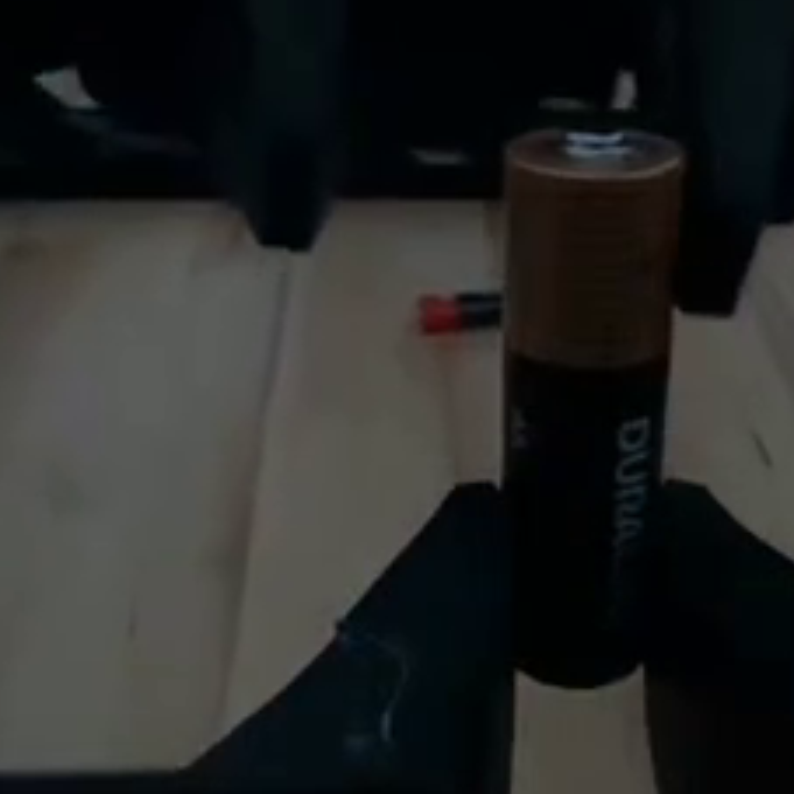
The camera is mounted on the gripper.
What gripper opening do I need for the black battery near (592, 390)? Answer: Around 1.3 cm
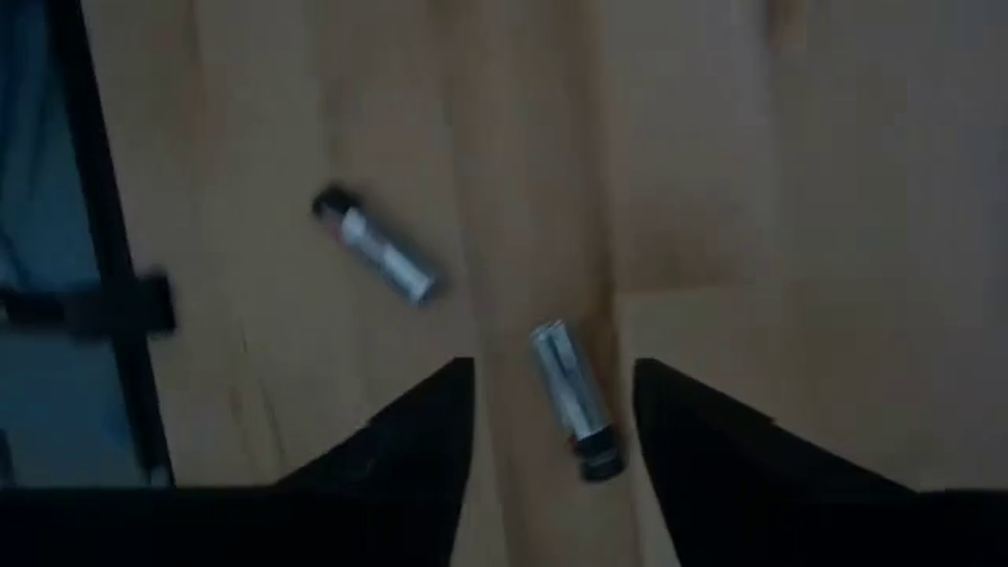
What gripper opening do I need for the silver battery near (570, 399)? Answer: Around 1.4 cm
